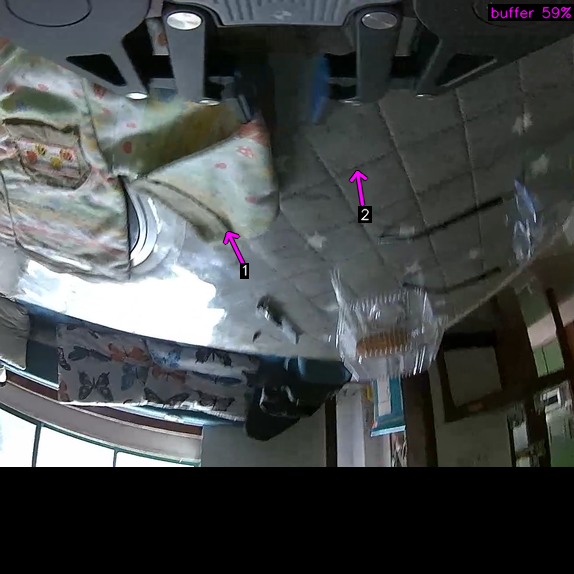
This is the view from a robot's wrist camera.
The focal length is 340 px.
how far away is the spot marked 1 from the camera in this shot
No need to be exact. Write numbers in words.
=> Thirty centimetres
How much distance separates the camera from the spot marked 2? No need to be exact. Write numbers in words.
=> Twenty-five centimetres
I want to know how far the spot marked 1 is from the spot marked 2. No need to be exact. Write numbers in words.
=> Twelve centimetres
